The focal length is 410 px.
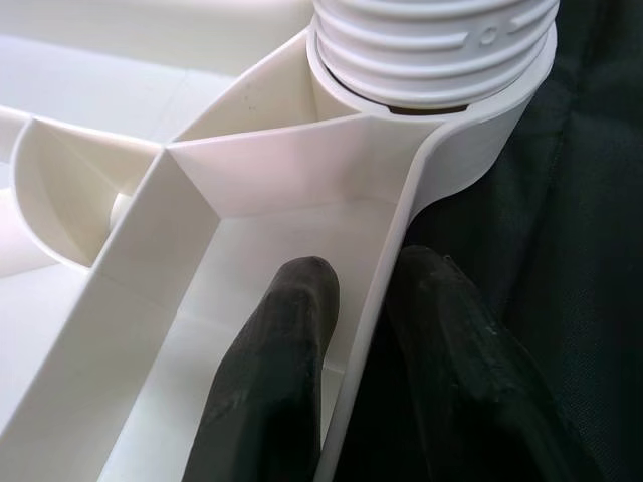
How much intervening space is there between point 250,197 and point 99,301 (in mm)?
49

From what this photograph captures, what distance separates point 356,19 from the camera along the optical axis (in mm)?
77

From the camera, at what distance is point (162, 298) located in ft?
0.39

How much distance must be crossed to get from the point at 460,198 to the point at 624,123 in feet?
0.19

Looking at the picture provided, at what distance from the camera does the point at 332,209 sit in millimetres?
125

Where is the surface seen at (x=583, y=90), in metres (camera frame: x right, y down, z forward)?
(0.082, -0.050, 0.138)

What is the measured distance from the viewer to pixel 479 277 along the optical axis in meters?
0.11

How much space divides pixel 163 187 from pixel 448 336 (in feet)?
0.29

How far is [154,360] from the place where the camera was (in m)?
0.12

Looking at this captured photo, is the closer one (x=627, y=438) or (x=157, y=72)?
(x=627, y=438)

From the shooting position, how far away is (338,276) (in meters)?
0.12

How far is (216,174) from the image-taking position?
0.382 feet

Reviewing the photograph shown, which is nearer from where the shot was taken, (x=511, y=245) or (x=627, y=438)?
(x=627, y=438)

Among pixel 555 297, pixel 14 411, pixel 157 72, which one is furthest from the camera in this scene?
pixel 157 72

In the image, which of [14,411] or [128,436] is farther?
[128,436]

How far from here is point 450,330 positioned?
0.210 ft

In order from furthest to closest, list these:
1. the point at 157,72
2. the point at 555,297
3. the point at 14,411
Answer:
the point at 157,72
the point at 555,297
the point at 14,411

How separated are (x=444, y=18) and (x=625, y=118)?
92 millimetres

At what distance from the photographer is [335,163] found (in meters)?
0.11

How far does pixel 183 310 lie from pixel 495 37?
10.9 centimetres

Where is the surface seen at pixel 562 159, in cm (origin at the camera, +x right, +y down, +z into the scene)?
(6.9, -2.5, 12.7)

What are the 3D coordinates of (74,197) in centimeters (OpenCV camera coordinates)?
(-7.7, -1.3, 12.1)

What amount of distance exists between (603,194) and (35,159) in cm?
16.5
